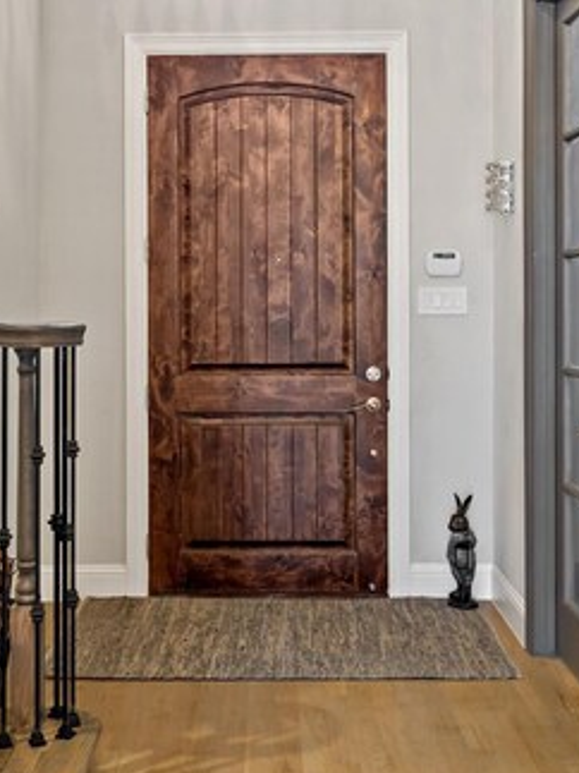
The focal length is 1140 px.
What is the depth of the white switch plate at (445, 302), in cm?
459.0
